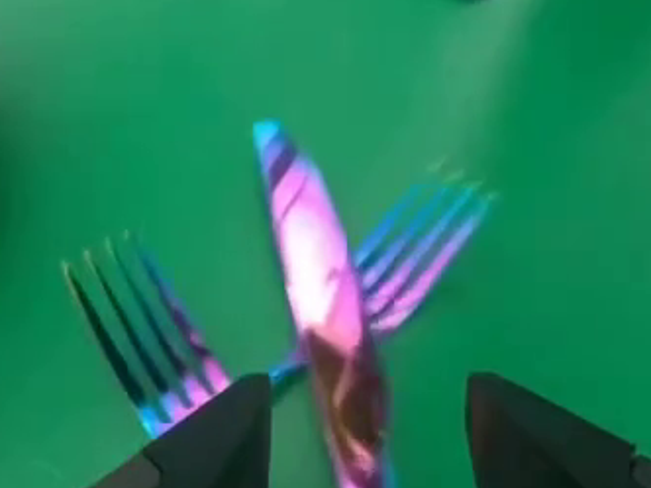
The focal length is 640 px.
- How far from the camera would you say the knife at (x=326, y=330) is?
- 17.2 centimeters
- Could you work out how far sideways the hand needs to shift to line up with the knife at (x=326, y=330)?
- 0.9 centimeters to the left
